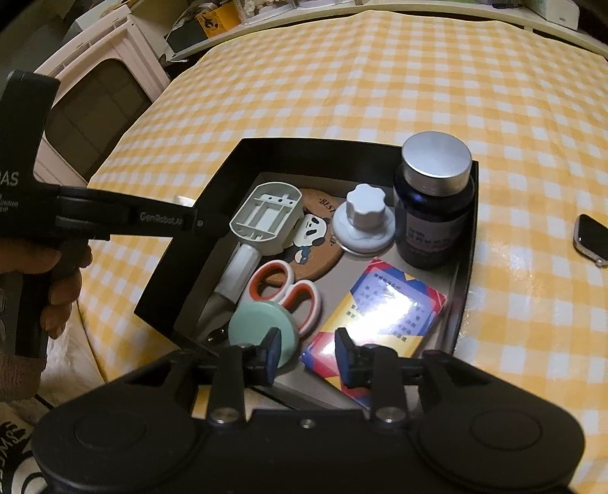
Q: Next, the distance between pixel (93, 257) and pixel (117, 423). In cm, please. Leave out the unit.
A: 40.0
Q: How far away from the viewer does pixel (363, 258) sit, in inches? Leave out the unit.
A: 8.7
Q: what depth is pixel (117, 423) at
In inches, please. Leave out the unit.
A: 1.7
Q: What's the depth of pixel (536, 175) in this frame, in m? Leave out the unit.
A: 0.192
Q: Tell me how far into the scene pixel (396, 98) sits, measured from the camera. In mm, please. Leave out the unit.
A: 280
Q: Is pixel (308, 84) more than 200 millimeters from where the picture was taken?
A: yes
